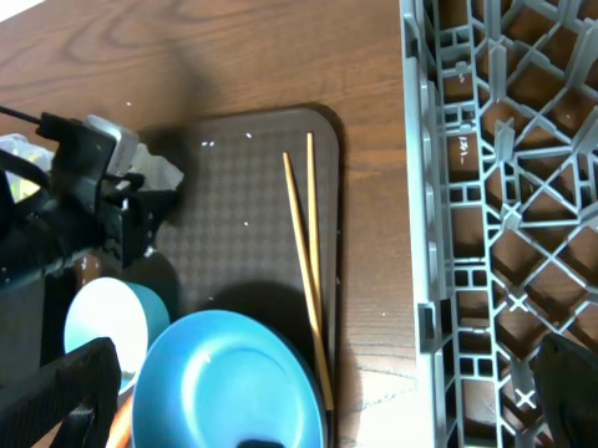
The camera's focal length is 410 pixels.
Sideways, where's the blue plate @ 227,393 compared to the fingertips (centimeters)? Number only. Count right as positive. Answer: -10
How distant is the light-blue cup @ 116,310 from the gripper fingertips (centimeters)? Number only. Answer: 43
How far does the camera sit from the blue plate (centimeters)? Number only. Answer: 40
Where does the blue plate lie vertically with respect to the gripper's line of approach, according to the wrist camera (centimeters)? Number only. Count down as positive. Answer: +25
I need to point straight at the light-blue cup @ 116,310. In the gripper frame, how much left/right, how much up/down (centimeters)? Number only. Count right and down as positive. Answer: [-24, +20]
